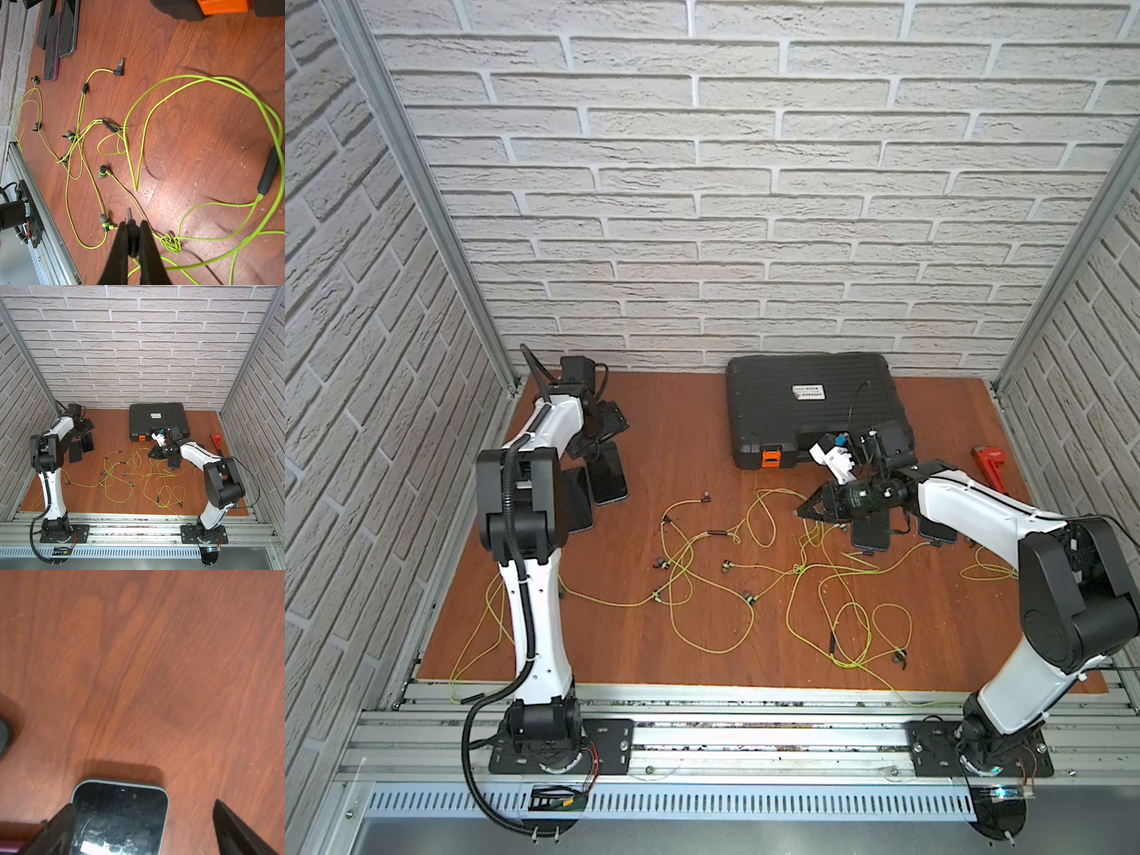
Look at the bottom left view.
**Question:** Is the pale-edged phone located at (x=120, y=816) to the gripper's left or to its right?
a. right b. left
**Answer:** b

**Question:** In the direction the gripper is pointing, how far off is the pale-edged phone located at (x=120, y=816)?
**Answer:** 0.015 m

